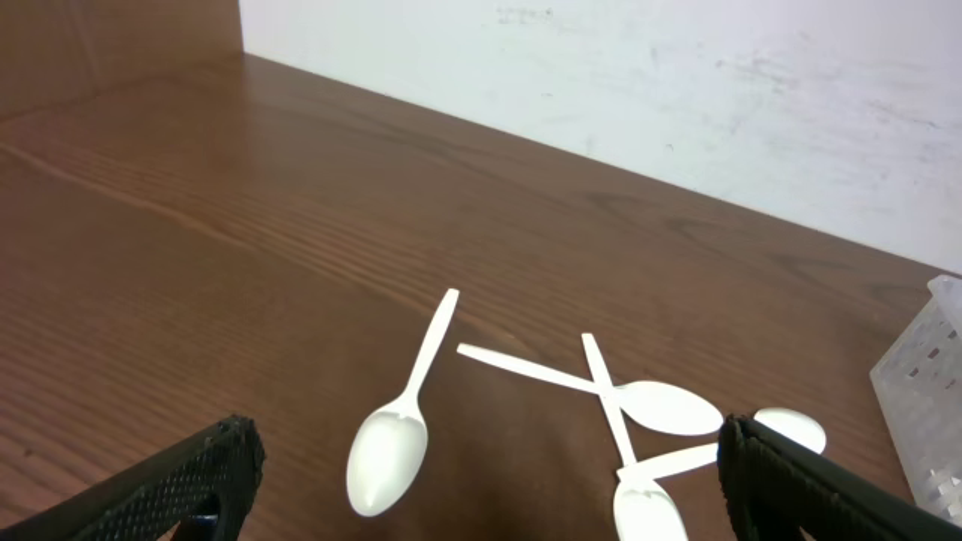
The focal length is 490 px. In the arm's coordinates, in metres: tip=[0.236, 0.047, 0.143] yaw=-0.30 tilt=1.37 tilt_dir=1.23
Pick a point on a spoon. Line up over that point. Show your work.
Spoon: at (388, 445)
Where the gripper would land: below the picture
Gap right in the picture ≈ -0.020 m
Gap up in the picture ≈ 0.089 m
Picture right, in the arm's axes = (cos(yaw), sin(yaw)) = (cos(-0.30), sin(-0.30)) = (0.955, -0.296)
Picture up, in the arm's axes = (-sin(yaw), cos(yaw)) = (0.296, 0.955)
Move = gap right × picture right + gap up × picture up = -0.020 × (0.955, -0.296) + 0.089 × (0.296, 0.955) = (0.007, 0.091) m
Target = tip + move = (0.236, 0.047) + (0.007, 0.091) = (0.243, 0.138) m
Distance to move = √(0.007² + 0.091²) = 0.091 m
Lined up before the move (within 0.02 m)? 0.091 ≥ 0.02, so no
